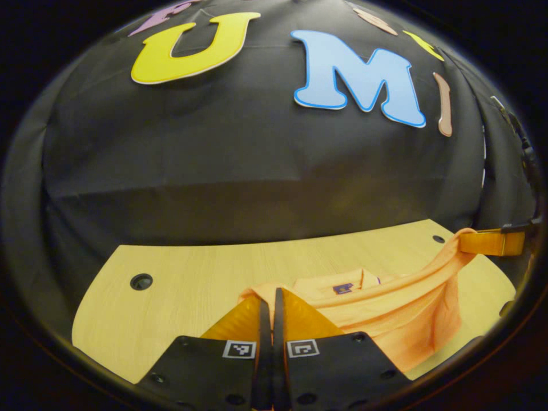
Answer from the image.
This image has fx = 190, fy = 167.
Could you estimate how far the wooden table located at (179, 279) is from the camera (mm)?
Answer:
307 mm.
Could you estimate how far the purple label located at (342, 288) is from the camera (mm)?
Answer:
293 mm.
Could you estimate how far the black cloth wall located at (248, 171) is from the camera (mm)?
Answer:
369 mm.
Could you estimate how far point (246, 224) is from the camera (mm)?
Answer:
424 mm.
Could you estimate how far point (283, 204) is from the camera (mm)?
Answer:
417 mm.
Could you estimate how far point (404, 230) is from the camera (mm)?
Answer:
506 mm.
